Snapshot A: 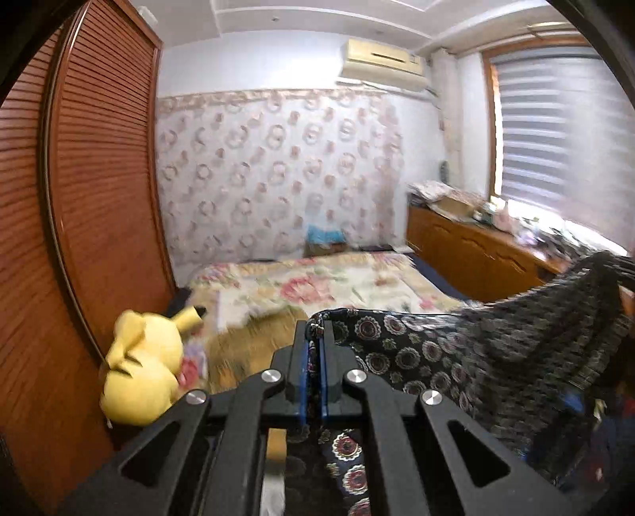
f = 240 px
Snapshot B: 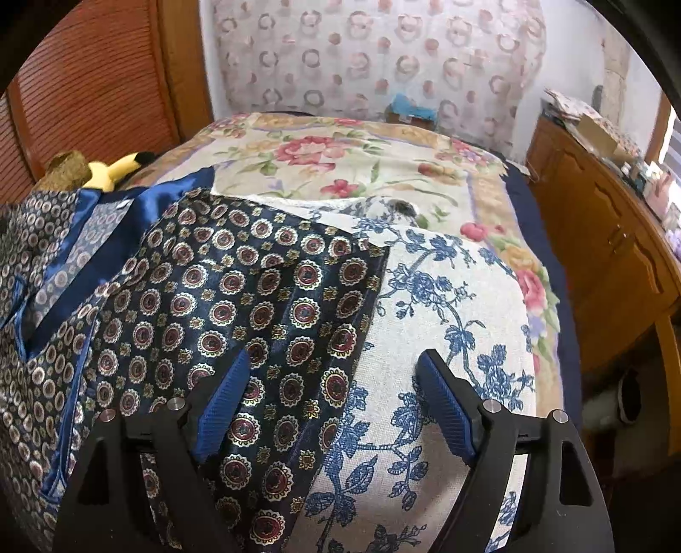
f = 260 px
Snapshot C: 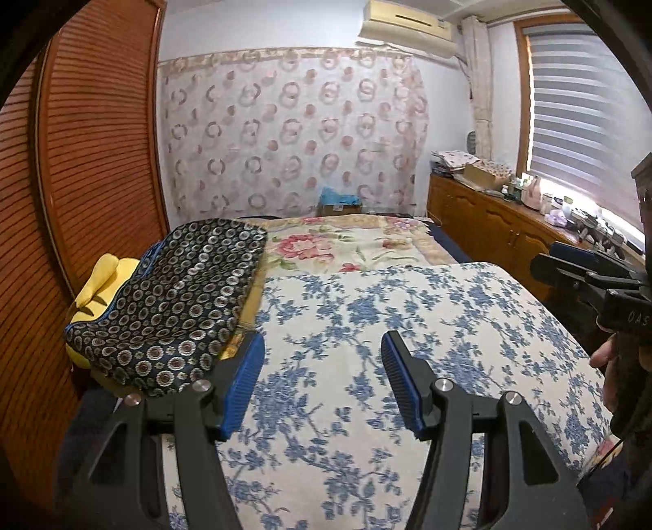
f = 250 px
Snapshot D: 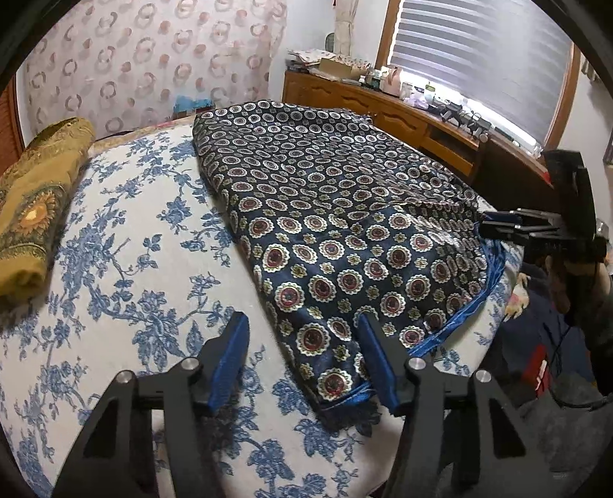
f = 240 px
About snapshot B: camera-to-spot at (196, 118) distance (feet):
4
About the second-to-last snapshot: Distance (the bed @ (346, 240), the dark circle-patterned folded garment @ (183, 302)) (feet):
3
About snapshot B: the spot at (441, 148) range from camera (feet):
3
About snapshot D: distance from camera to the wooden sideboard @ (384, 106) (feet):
4
